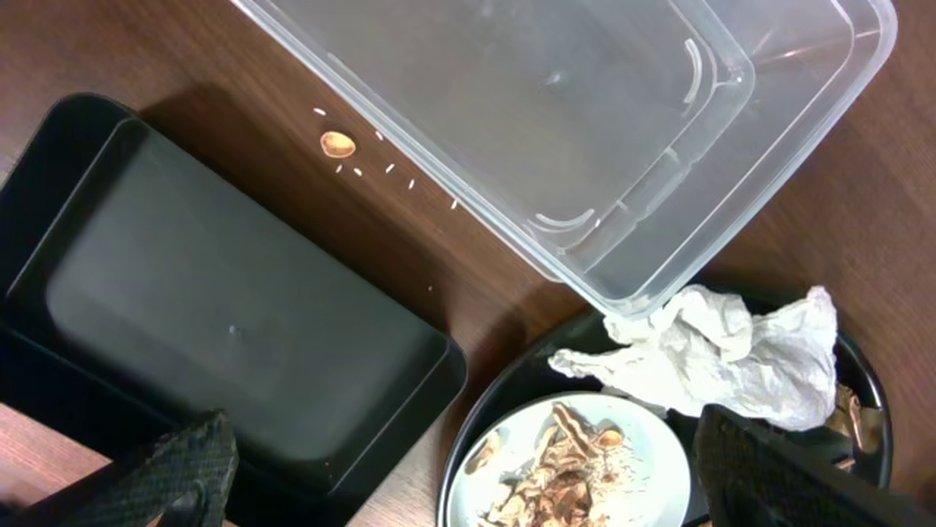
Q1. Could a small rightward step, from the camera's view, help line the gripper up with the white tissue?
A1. yes

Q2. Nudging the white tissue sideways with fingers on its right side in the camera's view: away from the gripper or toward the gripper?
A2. toward the gripper

